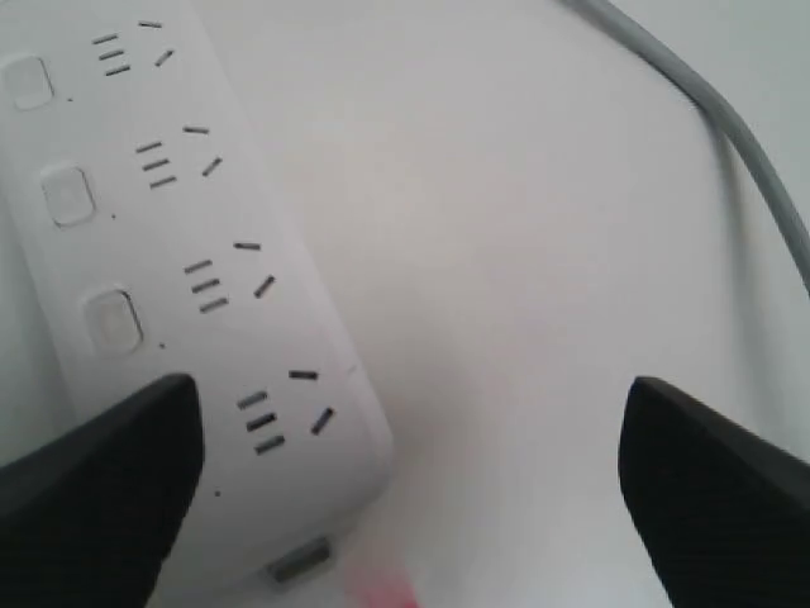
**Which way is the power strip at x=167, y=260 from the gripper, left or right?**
left

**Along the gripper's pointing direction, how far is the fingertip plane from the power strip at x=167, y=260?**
2.5 inches

